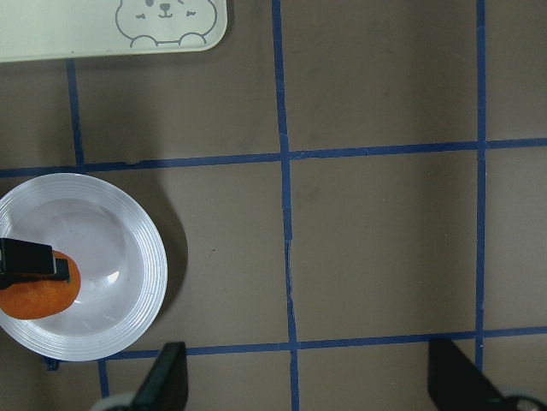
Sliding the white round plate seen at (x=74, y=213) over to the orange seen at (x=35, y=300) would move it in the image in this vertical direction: down.
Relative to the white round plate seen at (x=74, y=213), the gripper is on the right.
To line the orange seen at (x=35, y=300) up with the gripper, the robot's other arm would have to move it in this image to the right.
